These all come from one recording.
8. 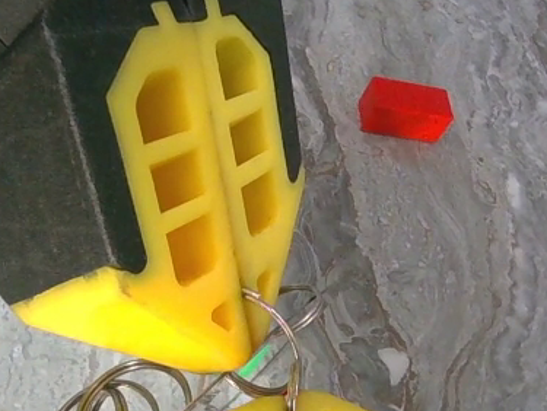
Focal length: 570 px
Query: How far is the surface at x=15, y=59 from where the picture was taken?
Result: Along the camera's viewing axis, the surface at x=15, y=59 is 7.4 cm out.
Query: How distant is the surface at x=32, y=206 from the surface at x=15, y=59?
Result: A straight line from the surface at x=15, y=59 to the surface at x=32, y=206 would be 2.2 cm long.
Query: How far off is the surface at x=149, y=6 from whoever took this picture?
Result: The camera is separated from the surface at x=149, y=6 by 8.3 cm.
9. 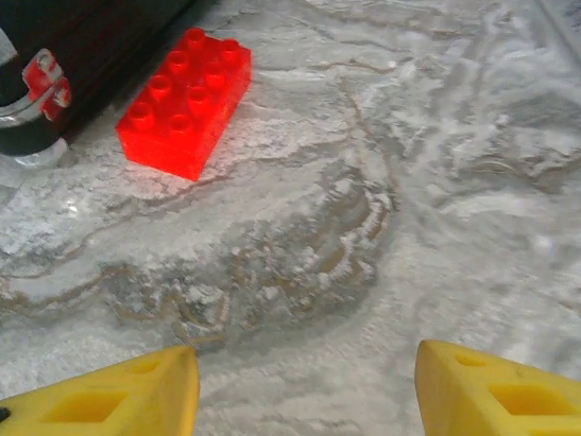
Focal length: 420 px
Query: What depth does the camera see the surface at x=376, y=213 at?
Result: From the viewpoint of this photo, the surface at x=376, y=213 is 16.9 cm away.
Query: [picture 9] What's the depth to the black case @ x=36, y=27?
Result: The distance between the lens and the black case @ x=36, y=27 is 12.0 cm.
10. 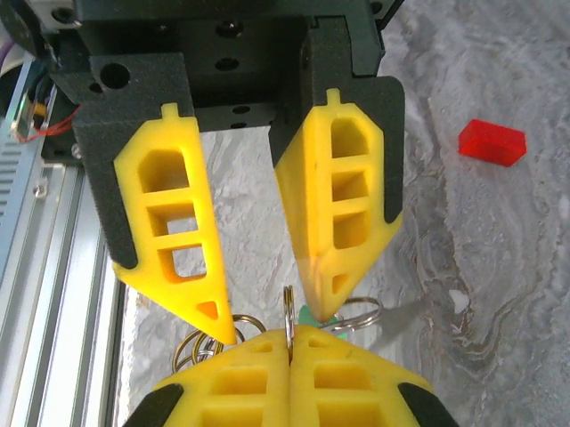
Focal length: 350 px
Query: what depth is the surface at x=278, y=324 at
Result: The surface at x=278, y=324 appears at a camera distance of 28.9 cm.
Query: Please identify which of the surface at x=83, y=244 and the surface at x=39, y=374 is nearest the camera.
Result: In the depth comparison of the surface at x=83, y=244 and the surface at x=39, y=374, the closer one is the surface at x=39, y=374.
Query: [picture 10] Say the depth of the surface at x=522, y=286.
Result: The picture puts the surface at x=522, y=286 at a depth of 32.7 cm.
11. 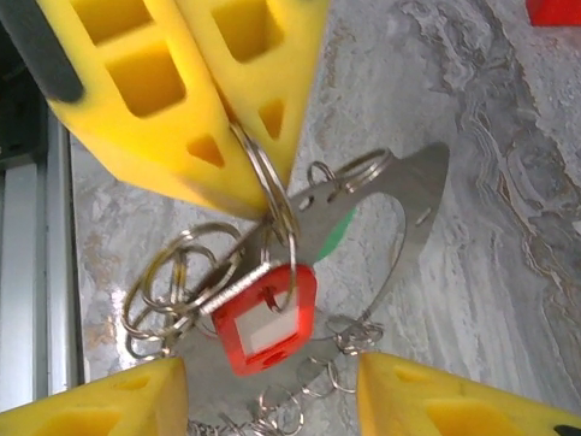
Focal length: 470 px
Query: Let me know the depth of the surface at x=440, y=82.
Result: The surface at x=440, y=82 appears at a camera distance of 32.9 cm.
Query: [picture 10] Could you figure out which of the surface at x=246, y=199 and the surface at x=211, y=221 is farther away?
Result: As for the surface at x=246, y=199 and the surface at x=211, y=221, the farther away is the surface at x=246, y=199.
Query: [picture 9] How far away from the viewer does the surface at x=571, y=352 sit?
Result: The distance between the camera and the surface at x=571, y=352 comes out to 14.7 cm.
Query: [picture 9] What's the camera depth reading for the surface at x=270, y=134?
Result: From the lens, the surface at x=270, y=134 is about 18.4 cm away.
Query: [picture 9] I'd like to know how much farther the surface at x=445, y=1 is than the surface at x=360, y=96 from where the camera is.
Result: Seen from the camera, the surface at x=445, y=1 lies further off than the surface at x=360, y=96 by about 4.9 cm.
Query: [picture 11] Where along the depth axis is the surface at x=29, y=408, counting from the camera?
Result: The surface at x=29, y=408 has a depth from the camera of 7.1 cm.
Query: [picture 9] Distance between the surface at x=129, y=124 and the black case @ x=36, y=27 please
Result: The direct distance between the surface at x=129, y=124 and the black case @ x=36, y=27 works out to 4.3 cm.
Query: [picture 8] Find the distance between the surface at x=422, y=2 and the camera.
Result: Looking through the camera, the surface at x=422, y=2 is about 52.0 cm away.
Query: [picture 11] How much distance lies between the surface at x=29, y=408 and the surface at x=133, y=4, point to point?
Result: The distance of the surface at x=29, y=408 from the surface at x=133, y=4 is about 6.6 cm.
